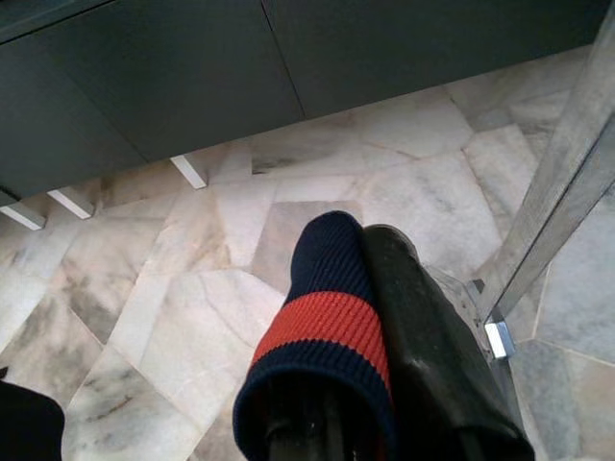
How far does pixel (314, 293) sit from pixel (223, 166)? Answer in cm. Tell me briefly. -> Straight-line distance, pixel (223, 166) to pixel (314, 293): 109.6 centimeters.
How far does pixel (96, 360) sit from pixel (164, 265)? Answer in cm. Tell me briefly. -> Straight-line distance, pixel (164, 265) to pixel (96, 360): 26.2 centimeters.
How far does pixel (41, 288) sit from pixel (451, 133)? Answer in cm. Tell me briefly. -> Straight-line distance, pixel (451, 133) to pixel (41, 288): 116.6 centimeters.
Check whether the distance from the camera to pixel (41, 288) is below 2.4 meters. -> yep
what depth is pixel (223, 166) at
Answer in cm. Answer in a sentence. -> Pixel (223, 166) lies at roughly 111.6 centimeters from the camera.
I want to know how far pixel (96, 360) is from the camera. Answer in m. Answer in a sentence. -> Pixel (96, 360) appears at a camera distance of 0.905 meters.
